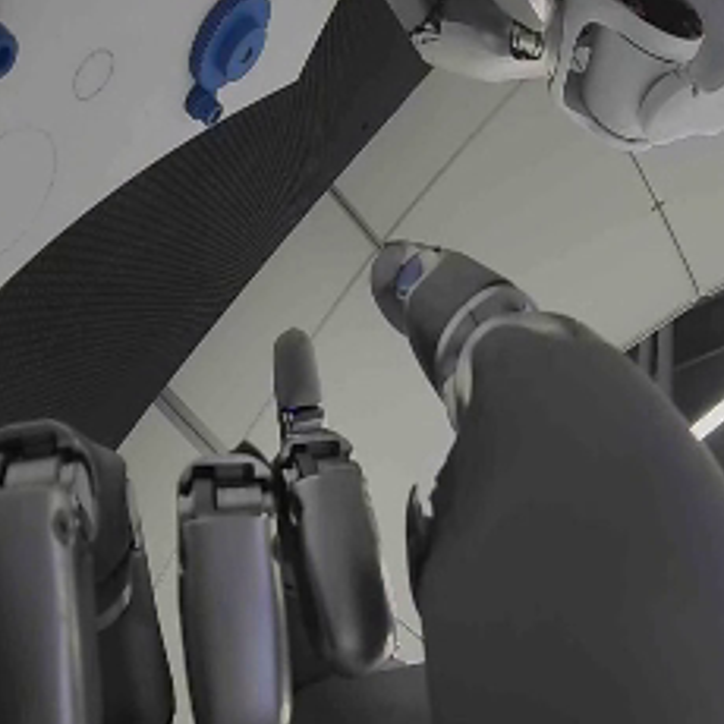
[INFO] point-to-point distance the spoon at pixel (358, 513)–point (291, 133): No spoon in view.
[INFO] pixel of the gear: (234, 29)
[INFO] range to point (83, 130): 19.4 centimeters.
